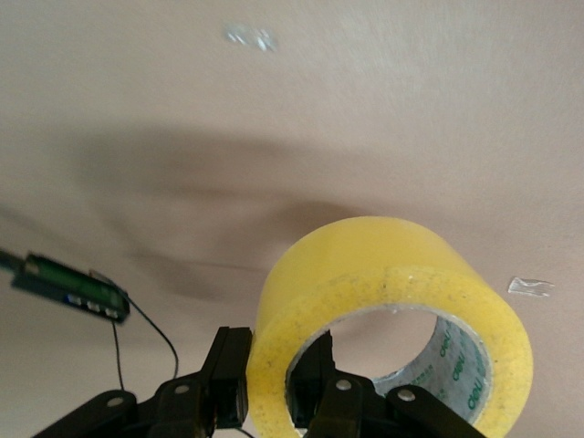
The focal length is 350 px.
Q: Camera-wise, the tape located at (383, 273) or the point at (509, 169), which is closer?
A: tape located at (383, 273)
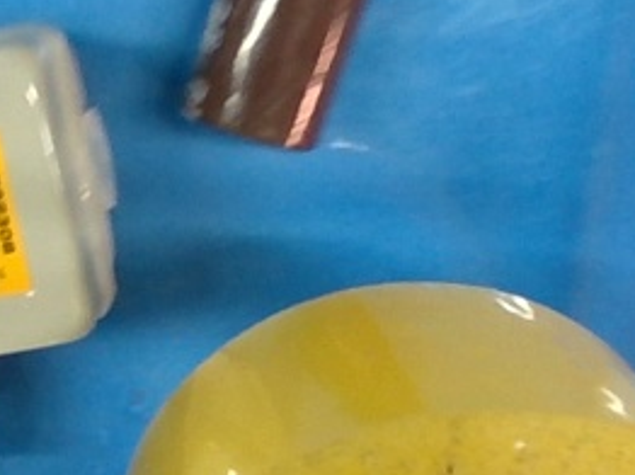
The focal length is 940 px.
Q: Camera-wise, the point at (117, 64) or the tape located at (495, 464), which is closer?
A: tape located at (495, 464)
